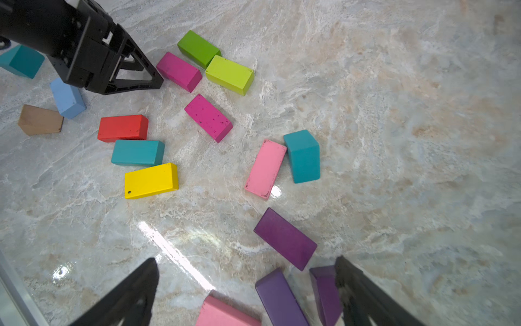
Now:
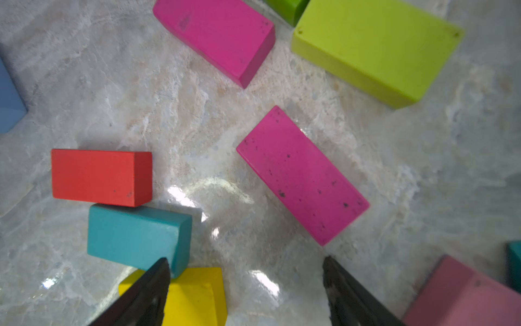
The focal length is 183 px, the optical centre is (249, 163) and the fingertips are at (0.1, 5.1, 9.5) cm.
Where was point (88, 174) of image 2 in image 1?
[118, 125]
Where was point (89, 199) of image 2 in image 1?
[117, 136]
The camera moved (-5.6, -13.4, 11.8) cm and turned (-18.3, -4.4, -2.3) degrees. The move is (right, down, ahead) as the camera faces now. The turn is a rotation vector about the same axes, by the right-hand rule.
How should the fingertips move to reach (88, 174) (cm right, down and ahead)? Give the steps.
Same point in image 1: (118, 125)
Lens distortion: small
Corrected for the turn = (118, 125) rotated by (18.3, 4.4, 2.3) degrees = (126, 56)
Shift in y = 56 − 174 = -118 px
Pixels from centre = 56 − 163 = -107 px
Depth = (focal length × move down − pixels from centre × move ahead) ÷ shift = (183 × (-13.4) − (-107) × 11.8) ÷ (-118) = (-2452.2 − (-1262.6)) ÷ (-118) = -1189.6 ÷ (-118) = 10.1 cm
Right of the camera = (x − centre x) × depth ÷ focal length = (88 − 249) × 10.1 ÷ 183 = -8.9 cm
Down from the camera = (y − centre y) × depth ÷ focal length = (174 − 163) × 10.1 ÷ 183 = 0.6 cm
From the fingertips = (right, down, depth) − fingertips = (-8.9, 0.6, 10.1) − (0.1, 5.1, 9.5) = (-9.0, -4.5, 0.6) cm
Between the fingers? no
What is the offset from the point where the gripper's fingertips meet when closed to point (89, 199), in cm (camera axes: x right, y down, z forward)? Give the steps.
Same point in image 1: (117, 136)
Lens distortion: small
Corrected for the turn = (117, 136) rotated by (18.3, 4.4, 2.3) degrees = (127, 69)
Shift in y = 69 − 199 = -130 px
Pixels from centre = 69 − 163 = -94 px
Depth = (focal length × move down − pixels from centre × move ahead) ÷ shift = (183 × (-13.4) − (-94) × 11.8) ÷ (-130) = (-2452.2 − (-1109.2)) ÷ (-130) = -1343 ÷ (-130) = 10.3 cm
Right of the camera = (x − centre x) × depth ÷ focal length = (89 − 249) × 10.3 ÷ 183 = -9.0 cm
Down from the camera = (y − centre y) × depth ÷ focal length = (199 − 163) × 10.3 ÷ 183 = 2.0 cm
From the fingertips = (right, down, depth) − fingertips = (-9.0, 2.0, 10.3) − (0.1, 5.1, 9.5) = (-9.1, -3.1, 0.8) cm
Between the fingers? no
